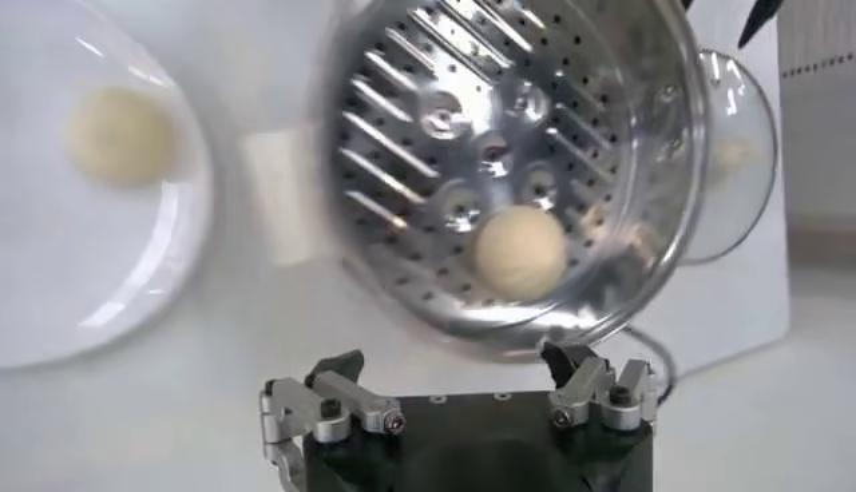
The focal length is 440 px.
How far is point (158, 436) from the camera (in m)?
0.440
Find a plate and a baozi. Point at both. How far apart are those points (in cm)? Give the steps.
Plate: at (80, 301), depth ≈ 39.9 cm
Baozi: at (520, 250), depth ≈ 33.3 cm
Gap across the image ≈ 39.1 cm
Depth gap = 39.9 − 33.3 = 6.6 cm
Total distance = √(gap across the image² + depth gap²) = √(39.1² + 6.6²) = 39.7 cm
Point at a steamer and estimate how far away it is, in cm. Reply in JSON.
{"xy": [654, 202], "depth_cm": 37.6}
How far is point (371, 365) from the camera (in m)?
0.505
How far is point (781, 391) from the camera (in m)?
0.566
